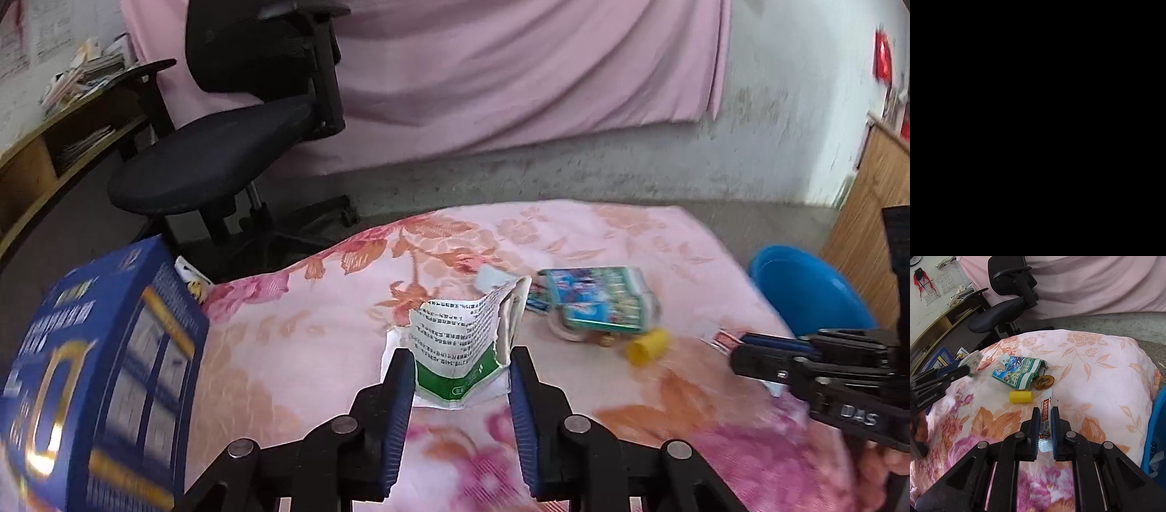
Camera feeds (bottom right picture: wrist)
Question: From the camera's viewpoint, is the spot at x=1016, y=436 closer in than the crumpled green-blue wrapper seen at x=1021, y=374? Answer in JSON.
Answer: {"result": true}

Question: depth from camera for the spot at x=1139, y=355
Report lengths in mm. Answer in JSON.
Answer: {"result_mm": 140}

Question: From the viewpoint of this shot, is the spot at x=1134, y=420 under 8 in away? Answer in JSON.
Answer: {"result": true}

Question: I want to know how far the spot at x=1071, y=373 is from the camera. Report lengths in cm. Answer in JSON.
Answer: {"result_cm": 16.1}

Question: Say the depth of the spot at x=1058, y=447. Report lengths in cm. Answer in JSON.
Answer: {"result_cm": 6.7}

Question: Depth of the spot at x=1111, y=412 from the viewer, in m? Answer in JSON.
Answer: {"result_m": 0.103}

